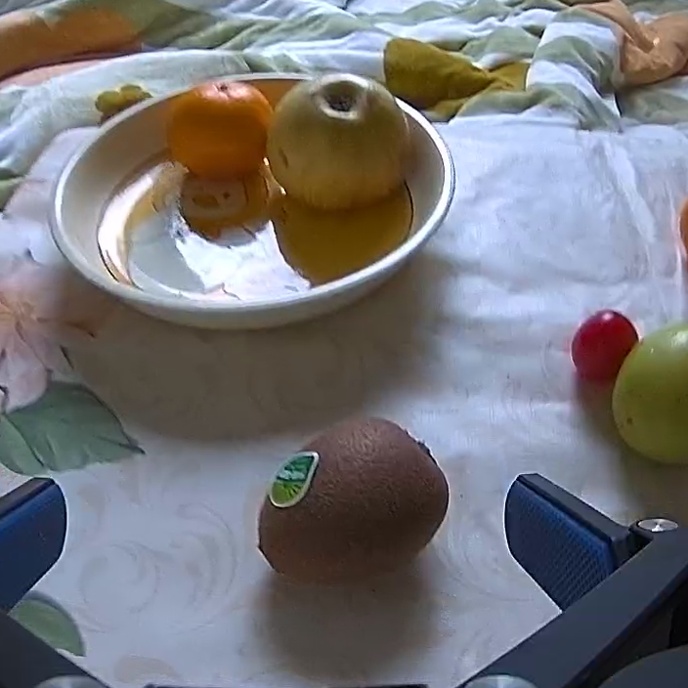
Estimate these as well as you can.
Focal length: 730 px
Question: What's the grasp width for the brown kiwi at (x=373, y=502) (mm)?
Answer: 60mm

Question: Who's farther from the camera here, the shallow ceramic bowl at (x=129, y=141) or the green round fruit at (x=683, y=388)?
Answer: The shallow ceramic bowl

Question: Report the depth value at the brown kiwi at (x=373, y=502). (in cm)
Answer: 21cm

